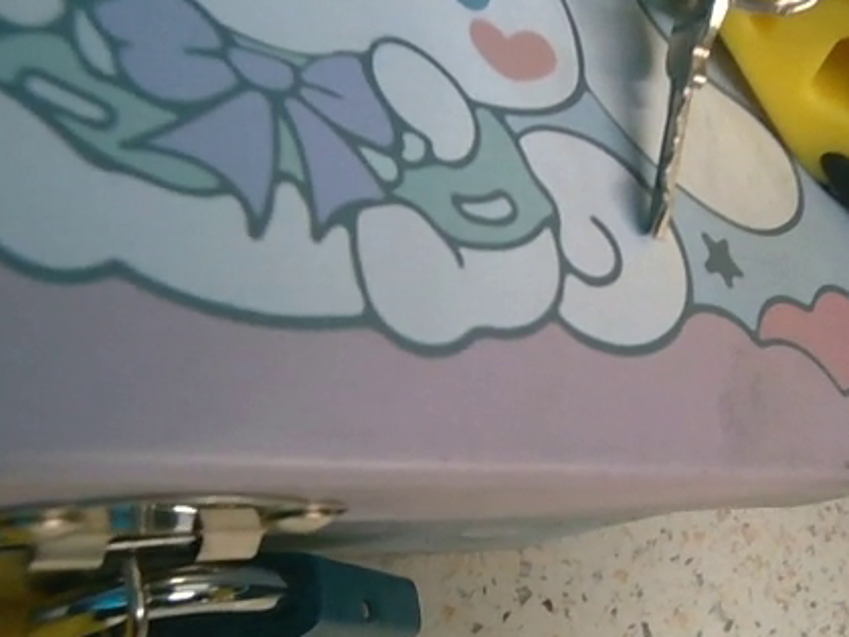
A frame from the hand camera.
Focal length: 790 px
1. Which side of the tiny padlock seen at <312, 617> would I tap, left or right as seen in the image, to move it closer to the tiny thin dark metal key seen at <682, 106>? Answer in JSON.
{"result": "left"}
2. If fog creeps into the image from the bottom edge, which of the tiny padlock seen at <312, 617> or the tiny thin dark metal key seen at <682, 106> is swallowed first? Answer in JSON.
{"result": "the tiny padlock"}
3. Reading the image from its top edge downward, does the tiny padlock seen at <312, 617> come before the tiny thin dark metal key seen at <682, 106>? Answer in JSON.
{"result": "no"}
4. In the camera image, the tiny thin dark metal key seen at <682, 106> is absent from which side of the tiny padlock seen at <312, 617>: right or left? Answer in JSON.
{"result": "left"}
